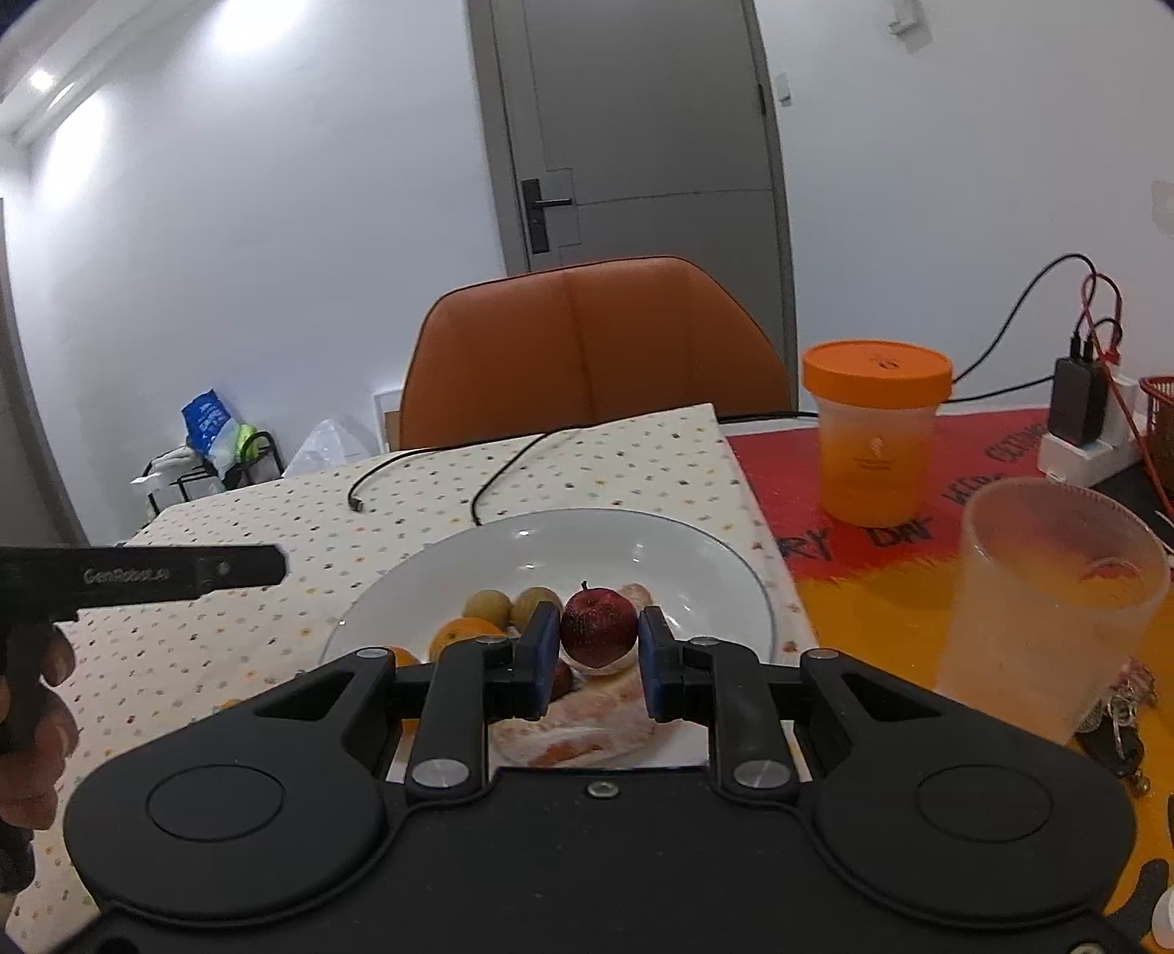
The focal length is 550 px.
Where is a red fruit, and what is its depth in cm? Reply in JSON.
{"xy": [596, 627], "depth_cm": 12.6}
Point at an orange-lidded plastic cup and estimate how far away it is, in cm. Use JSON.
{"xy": [878, 392], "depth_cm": 27.5}
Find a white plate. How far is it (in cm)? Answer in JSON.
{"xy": [706, 591], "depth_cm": 25.1}
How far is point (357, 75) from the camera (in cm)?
122.4
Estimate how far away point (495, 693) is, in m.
0.090
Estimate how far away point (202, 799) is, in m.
0.041
